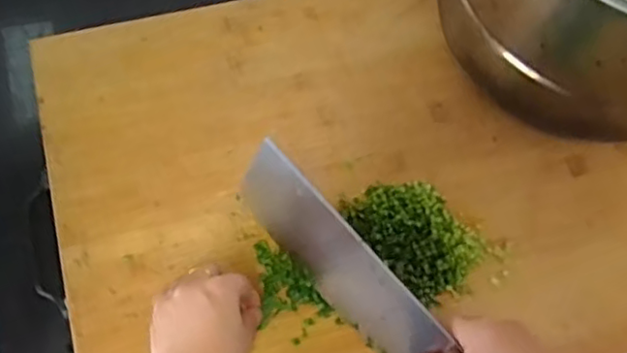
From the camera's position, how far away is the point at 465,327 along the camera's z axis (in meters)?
0.382

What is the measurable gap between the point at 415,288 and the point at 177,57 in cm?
28.7

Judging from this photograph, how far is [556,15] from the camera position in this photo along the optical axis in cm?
45.3

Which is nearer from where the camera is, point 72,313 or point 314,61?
point 72,313

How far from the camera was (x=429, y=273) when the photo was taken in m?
0.493

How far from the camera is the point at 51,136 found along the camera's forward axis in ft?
1.723

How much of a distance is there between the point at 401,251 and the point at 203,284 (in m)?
0.168

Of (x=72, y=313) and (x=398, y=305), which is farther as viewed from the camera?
(x=72, y=313)

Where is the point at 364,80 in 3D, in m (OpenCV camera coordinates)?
(0.043, -0.083, 0.578)

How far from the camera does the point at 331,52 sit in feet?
1.935

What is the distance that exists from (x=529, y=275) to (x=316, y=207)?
0.212 metres

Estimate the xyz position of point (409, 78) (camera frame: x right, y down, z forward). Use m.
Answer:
(0.082, -0.085, 0.581)

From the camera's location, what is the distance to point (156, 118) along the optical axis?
540 mm

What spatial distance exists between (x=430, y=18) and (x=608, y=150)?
0.626 ft

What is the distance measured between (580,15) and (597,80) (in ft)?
0.183

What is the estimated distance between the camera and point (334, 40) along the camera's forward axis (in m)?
0.595

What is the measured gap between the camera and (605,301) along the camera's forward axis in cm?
51.7

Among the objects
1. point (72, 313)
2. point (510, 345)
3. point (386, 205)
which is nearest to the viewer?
point (510, 345)

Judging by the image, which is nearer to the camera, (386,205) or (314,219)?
(314,219)

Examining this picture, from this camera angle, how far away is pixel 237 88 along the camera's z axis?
55.9cm

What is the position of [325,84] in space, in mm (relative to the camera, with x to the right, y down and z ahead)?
(8, -79, 572)

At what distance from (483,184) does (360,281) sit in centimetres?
17.7

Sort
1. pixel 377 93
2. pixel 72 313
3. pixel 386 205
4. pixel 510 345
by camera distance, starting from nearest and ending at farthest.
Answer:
pixel 510 345
pixel 72 313
pixel 386 205
pixel 377 93
